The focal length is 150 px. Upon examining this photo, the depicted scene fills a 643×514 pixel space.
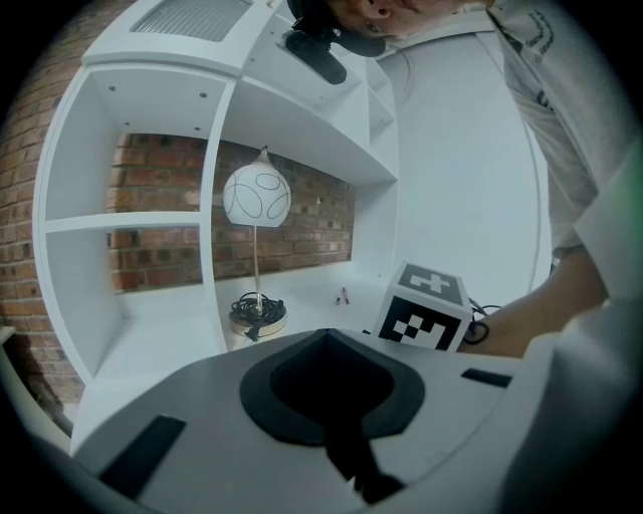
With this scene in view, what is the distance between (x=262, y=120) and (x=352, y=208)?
69.9cm

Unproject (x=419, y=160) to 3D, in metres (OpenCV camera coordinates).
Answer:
(0.430, -0.423, 0.553)

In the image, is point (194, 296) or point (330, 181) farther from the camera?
point (330, 181)

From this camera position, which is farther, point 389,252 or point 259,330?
point 389,252

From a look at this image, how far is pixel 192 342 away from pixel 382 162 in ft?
2.54

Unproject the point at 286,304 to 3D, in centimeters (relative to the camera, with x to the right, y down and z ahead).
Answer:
(-11.7, 16.2, 46.7)

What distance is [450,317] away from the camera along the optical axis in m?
0.08

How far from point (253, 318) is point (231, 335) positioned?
0.07m

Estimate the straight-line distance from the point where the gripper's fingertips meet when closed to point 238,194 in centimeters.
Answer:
23.7

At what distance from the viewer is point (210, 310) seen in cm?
19.8

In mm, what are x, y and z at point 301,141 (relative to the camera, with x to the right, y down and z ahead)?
(-63, -333, 385)

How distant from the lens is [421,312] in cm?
9.1

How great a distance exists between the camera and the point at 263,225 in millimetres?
259

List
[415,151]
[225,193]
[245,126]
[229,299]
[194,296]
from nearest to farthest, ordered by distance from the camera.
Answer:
[225,193] < [245,126] < [194,296] < [229,299] < [415,151]

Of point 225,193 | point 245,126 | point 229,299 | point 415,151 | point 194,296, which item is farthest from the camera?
point 415,151

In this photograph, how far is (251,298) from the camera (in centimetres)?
37.1

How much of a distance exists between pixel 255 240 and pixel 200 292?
0.23 m

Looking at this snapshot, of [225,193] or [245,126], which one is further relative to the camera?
[245,126]

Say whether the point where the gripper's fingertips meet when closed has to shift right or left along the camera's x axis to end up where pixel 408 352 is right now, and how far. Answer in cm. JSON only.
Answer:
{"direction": "right", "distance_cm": 3.6}

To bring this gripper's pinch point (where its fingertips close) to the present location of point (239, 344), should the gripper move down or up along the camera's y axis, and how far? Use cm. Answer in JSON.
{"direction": "down", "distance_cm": 13.5}

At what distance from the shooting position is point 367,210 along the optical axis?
0.76 metres

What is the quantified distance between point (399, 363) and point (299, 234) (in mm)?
643

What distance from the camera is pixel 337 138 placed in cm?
36.4

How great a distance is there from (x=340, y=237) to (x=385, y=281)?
34.5 cm

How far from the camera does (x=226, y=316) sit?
350mm

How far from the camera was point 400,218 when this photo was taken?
65.1cm

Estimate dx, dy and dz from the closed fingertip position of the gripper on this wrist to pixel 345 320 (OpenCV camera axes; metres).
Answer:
(0.051, 0.130, 0.286)
